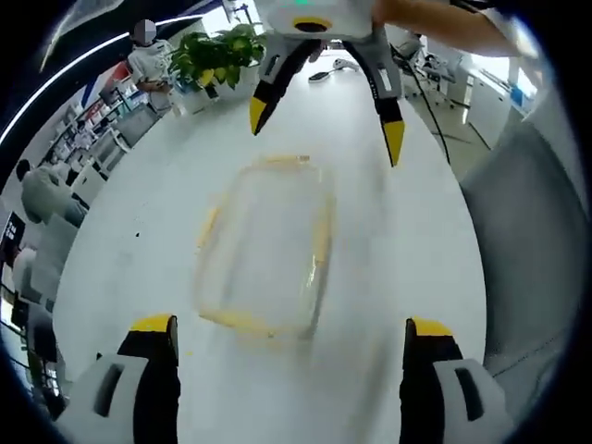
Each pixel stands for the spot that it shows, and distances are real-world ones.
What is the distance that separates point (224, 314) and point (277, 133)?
0.36m

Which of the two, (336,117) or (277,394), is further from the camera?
(336,117)

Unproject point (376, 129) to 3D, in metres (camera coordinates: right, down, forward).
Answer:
(0.173, -0.204, 0.342)

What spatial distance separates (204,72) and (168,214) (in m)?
0.46

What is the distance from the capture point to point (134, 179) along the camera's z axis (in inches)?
18.09

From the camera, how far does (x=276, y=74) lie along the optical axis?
14.9 centimetres

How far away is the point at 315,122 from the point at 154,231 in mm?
405

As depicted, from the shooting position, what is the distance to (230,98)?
58.4 centimetres

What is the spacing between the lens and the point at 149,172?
0.45 metres

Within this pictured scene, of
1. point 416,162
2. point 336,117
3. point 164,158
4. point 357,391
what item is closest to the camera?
point 357,391

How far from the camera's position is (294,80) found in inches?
24.22

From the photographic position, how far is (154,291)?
237 millimetres

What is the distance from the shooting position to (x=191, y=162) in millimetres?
402

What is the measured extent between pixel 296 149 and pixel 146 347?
355 mm

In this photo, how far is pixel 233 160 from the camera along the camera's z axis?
362mm

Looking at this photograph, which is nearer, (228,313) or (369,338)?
(369,338)

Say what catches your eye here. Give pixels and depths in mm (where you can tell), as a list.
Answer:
- plant (217, 57)
- white table (416, 250): 203 mm
- container (265, 245): 245 mm

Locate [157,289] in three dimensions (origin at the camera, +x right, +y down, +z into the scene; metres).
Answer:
(-0.209, 0.093, 0.239)
